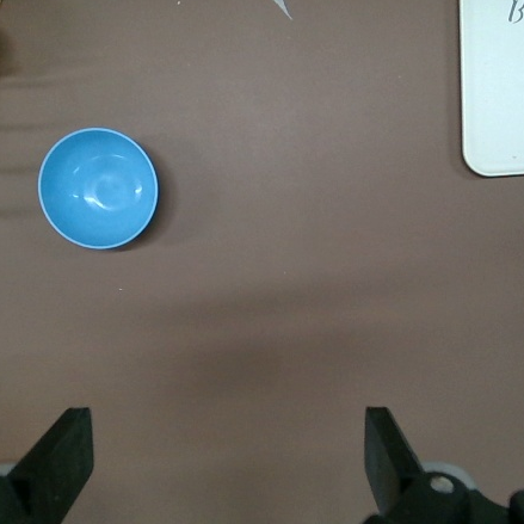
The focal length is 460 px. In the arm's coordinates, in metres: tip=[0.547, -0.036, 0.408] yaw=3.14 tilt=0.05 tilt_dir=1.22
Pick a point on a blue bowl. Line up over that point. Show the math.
Blue bowl: at (97, 178)
Spot straight below the gripper: (257, 248)
Offset right in the image ≈ -0.187 m
Offset up in the image ≈ 0.090 m
Image right, in the arm's axes = (cos(yaw), sin(yaw)) = (cos(3.14), sin(3.14)) = (-1.000, 0.002)
Image up, in the arm's axes = (-sin(yaw), cos(yaw)) = (-0.002, -1.000)
Move = offset right × image right + offset up × image up = -0.187 × (-1.000, 0.002) + 0.090 × (-0.002, -1.000) = (0.187, -0.090) m
Target = tip + move = (0.547, -0.036) + (0.187, -0.090) = (0.734, -0.126) m
Distance to move = √(0.187² + (-0.090)²) = 0.208 m
Lined up already (within 0.02 m)? 0.208 ≥ 0.02, so no
